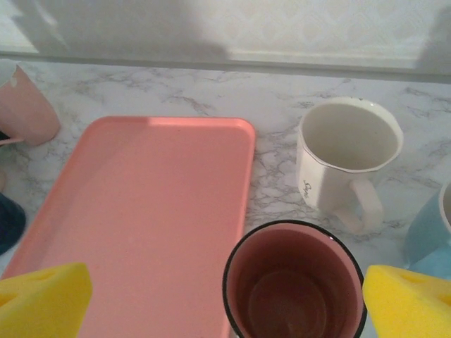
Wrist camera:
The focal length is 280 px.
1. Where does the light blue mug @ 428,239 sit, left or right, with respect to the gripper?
Right
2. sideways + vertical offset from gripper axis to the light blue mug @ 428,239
6.0 inches right and 2.5 inches down
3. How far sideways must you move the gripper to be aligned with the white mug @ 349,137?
4.7 inches right
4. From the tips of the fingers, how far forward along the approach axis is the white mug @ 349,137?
7.5 inches
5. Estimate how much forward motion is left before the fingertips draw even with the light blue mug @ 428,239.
4.0 inches
